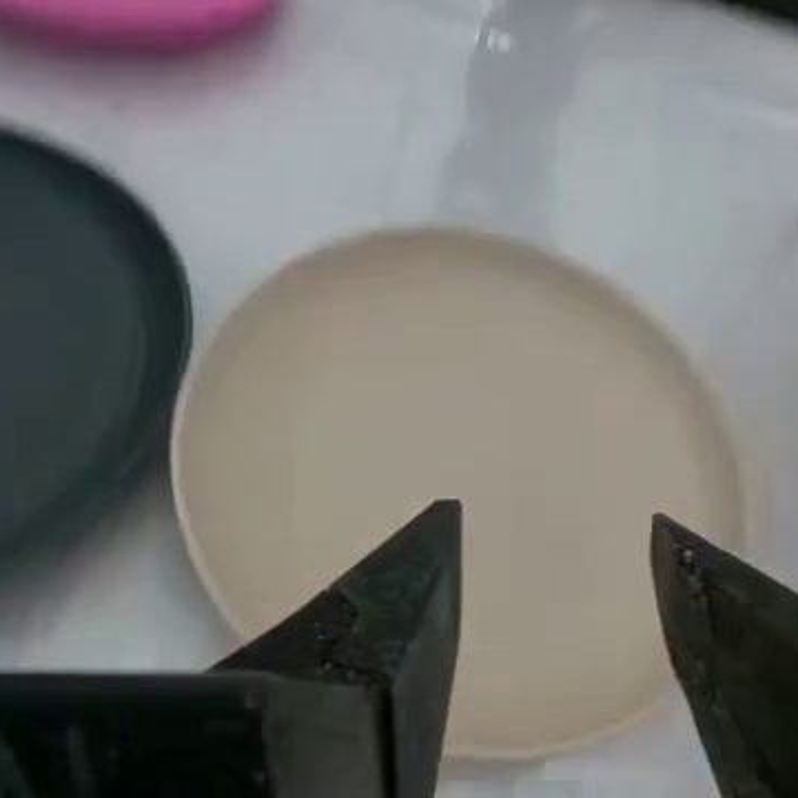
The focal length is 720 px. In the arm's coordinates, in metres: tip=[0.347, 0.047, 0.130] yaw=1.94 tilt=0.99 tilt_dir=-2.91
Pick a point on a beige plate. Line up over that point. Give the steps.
Beige plate: pixel (433, 369)
Spot straight below the gripper: (425, 714)
Gap right in the image ≈ -0.004 m
Gap up in the image ≈ 0.126 m
Image right, in the arm's axes = (cos(yaw), sin(yaw)) = (cos(1.94), sin(1.94)) = (-0.361, 0.933)
Image up, in the arm's axes = (-sin(yaw), cos(yaw)) = (-0.933, -0.361)
Move = gap right × image right + gap up × image up = -0.004 × (-0.361, 0.933) + 0.126 × (-0.933, -0.361) = (-0.116, -0.049) m
Goal = tip + move = (0.347, 0.047) + (-0.116, -0.049) = (0.231, -0.002) m
Length of the move = √((-0.116)² + (-0.049)²) = 0.126 m
Lined up to begin with (within 0.02 m)? 0.126 ≥ 0.02, so no
